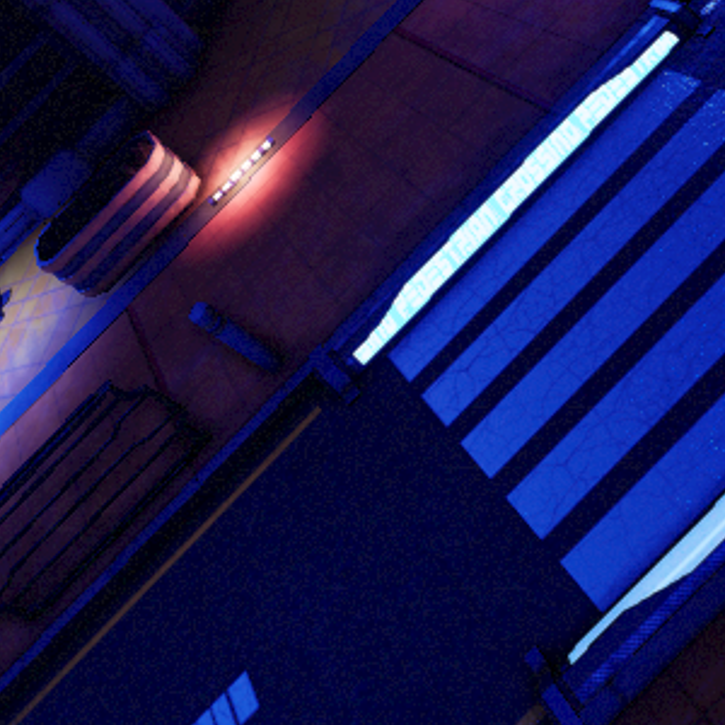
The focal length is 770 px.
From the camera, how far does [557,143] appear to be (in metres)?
7.14

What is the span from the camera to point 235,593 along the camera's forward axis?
715 centimetres

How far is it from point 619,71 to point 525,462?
390cm

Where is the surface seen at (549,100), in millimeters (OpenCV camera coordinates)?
(1881, -2602, 7416)

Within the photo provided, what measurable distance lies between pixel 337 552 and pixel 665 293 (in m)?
3.44

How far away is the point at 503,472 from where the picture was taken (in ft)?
19.5

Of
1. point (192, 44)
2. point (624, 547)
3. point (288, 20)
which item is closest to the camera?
point (624, 547)

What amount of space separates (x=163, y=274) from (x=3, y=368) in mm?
3186

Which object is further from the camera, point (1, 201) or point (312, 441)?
point (1, 201)

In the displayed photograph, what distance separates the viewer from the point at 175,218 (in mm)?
10962

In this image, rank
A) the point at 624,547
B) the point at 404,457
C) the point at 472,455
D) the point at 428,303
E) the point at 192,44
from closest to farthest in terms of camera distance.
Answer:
the point at 624,547 < the point at 472,455 < the point at 404,457 < the point at 428,303 < the point at 192,44

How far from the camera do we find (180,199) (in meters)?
10.8

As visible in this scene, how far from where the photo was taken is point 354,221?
8.45 m

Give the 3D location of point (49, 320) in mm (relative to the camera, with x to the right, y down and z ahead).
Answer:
(-4390, -623, 11857)

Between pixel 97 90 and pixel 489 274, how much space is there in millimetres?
9151

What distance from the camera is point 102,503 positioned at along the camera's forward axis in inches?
345

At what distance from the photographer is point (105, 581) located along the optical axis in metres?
8.08

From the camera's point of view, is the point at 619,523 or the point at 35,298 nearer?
the point at 619,523

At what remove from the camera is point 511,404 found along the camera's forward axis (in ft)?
20.4

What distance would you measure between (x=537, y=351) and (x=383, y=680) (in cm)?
280

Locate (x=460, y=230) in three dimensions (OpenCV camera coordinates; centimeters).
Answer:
(98, -127, 736)

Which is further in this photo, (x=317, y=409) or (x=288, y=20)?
(x=288, y=20)

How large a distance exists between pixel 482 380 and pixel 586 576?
1.97 metres
